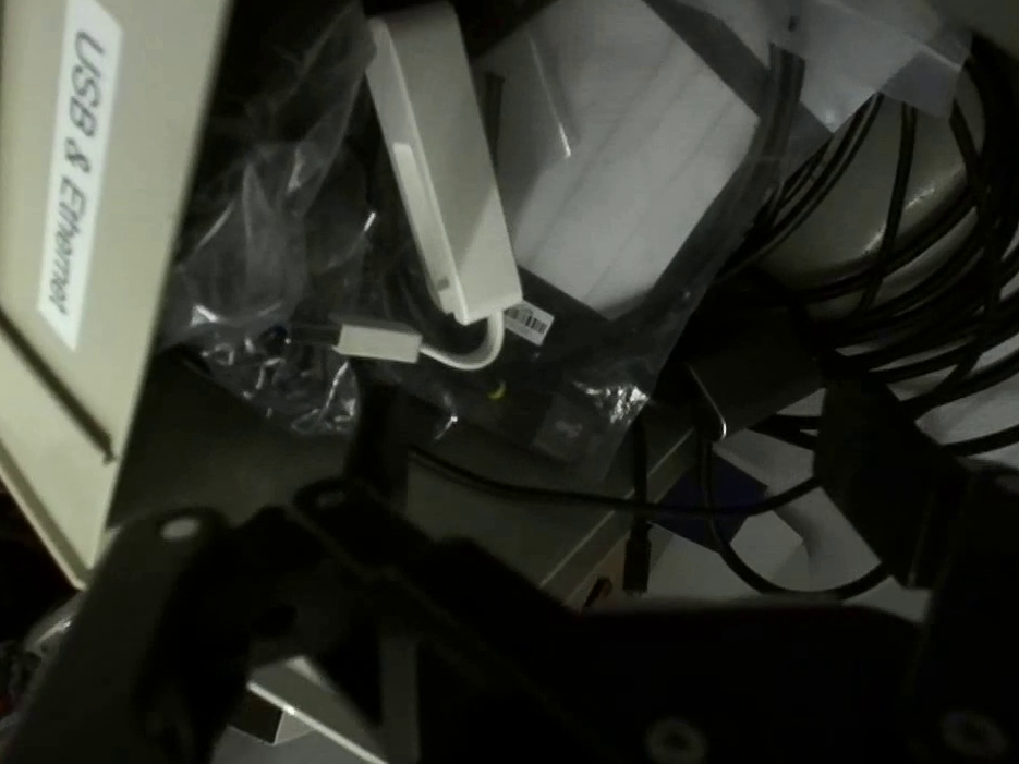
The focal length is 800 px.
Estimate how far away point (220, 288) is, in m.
0.15
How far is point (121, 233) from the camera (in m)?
0.12
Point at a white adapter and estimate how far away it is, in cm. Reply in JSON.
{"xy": [420, 70], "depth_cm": 17.6}
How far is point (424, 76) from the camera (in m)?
0.18
